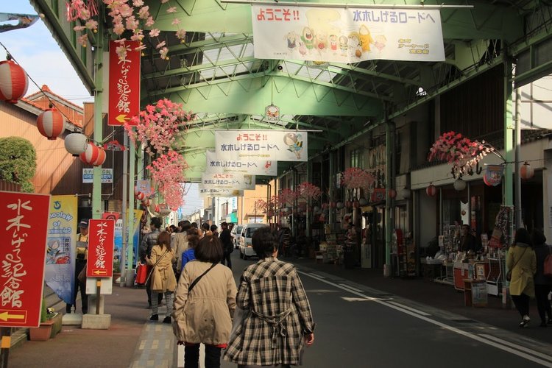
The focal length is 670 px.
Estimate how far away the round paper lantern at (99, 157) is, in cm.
1238.3
